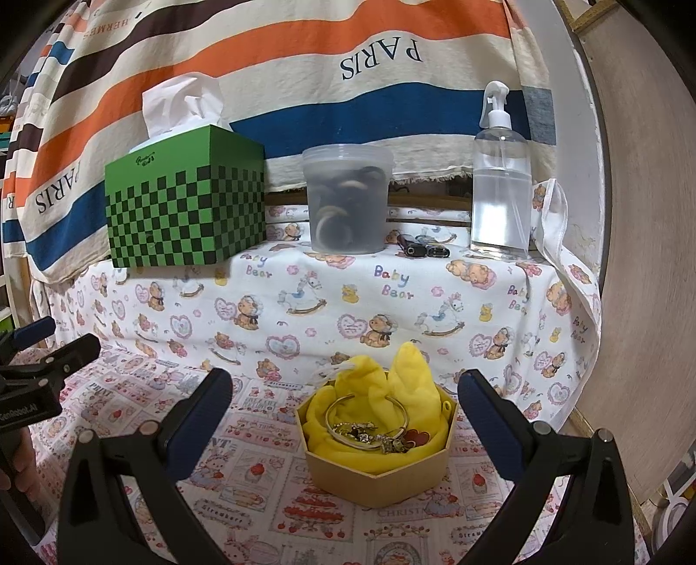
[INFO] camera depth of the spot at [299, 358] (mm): 270
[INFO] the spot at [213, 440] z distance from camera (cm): 19.0
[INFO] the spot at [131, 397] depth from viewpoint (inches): 8.4
